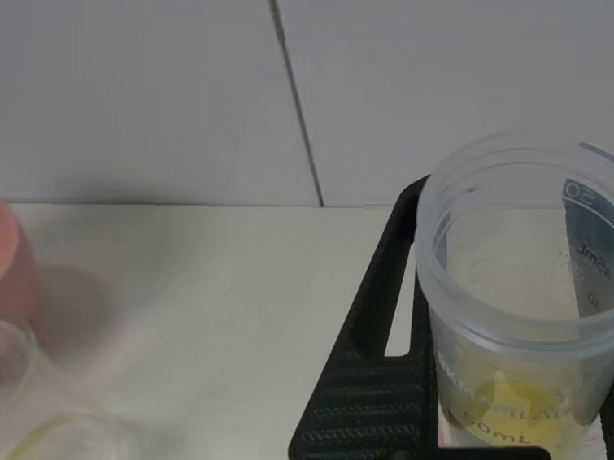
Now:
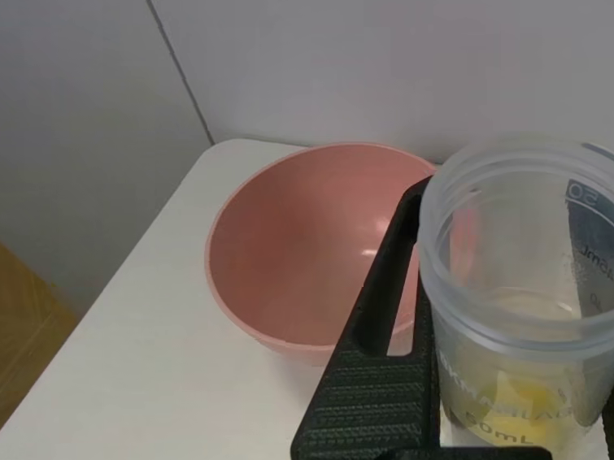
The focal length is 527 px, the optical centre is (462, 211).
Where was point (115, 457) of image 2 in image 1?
out of view
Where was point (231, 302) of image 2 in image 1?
out of view
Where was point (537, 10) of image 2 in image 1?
[61, 51]
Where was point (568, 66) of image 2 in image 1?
[126, 99]
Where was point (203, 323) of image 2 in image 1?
out of view
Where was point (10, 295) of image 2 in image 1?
out of view
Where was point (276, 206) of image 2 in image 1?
out of view
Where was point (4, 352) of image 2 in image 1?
out of view
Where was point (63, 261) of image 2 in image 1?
out of view
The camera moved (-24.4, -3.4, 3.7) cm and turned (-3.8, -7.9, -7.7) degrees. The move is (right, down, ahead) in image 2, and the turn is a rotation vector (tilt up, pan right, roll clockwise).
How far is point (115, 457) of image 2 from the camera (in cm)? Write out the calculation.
Same point in image 1: out of view, so can't triangulate
Depth by eye ≈ 30.3 cm
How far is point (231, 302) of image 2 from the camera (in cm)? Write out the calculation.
Same point in image 1: out of view, so can't triangulate
Depth by eye ≈ 29.0 cm
